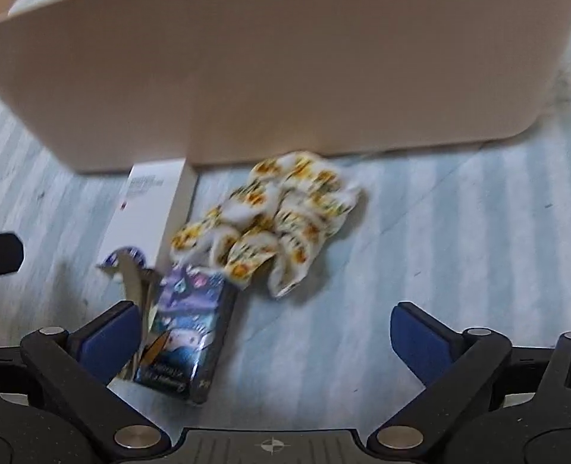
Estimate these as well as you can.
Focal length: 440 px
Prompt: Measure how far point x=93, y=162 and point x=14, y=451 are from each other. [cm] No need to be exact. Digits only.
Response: 19

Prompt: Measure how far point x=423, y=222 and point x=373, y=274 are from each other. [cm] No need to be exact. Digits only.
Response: 3

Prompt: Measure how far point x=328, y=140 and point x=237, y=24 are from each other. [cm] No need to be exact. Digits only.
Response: 7

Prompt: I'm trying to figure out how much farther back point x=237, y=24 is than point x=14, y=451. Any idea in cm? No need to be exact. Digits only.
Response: 8

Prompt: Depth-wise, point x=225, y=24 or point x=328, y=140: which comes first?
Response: point x=225, y=24

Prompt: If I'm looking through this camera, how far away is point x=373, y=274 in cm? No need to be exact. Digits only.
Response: 18

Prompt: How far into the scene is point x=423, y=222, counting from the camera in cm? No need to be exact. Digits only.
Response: 19

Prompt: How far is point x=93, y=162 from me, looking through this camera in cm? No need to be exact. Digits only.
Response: 22

